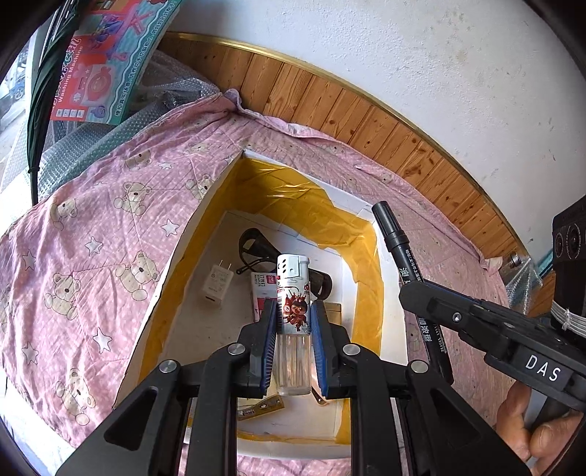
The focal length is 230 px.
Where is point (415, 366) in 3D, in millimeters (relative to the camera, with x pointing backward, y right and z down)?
(-65, 45, 43)

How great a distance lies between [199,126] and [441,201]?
2.598 feet

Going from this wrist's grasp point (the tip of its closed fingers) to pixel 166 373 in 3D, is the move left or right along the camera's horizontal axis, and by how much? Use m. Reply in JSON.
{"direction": "left", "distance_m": 0.045}

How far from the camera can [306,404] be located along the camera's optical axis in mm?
227

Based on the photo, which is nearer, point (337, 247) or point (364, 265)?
point (364, 265)

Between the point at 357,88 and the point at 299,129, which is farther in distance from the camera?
the point at 299,129

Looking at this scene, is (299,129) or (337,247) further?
(299,129)

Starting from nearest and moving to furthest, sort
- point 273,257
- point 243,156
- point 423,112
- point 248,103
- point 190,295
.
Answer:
1. point 190,295
2. point 243,156
3. point 273,257
4. point 423,112
5. point 248,103

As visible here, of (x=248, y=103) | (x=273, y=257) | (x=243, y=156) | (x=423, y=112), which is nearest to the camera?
(x=243, y=156)

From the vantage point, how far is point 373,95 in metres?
0.495

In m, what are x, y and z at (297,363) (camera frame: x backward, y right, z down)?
(-0.111, 0.003, 0.063)

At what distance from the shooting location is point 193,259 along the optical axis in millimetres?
244

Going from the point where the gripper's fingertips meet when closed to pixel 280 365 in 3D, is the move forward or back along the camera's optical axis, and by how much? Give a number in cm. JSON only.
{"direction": "back", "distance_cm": 1.9}

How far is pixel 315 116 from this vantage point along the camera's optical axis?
578mm

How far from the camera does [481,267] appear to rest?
2.392 ft

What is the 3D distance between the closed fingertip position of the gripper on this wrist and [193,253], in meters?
0.154

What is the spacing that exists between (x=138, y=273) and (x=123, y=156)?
269mm

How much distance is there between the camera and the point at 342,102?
527 mm

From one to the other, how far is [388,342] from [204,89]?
0.633m

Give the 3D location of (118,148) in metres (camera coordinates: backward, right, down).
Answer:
(-0.325, -0.359, -0.205)

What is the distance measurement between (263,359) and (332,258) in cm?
32.6

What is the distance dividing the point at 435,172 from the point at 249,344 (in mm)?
759

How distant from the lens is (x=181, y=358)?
0.682 feet

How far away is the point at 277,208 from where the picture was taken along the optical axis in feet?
1.110

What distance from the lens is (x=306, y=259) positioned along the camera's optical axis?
0.446 feet

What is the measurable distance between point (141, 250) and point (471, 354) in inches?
29.02

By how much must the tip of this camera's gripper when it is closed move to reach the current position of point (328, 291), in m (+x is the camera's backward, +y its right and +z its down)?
(-0.190, 0.052, 0.028)
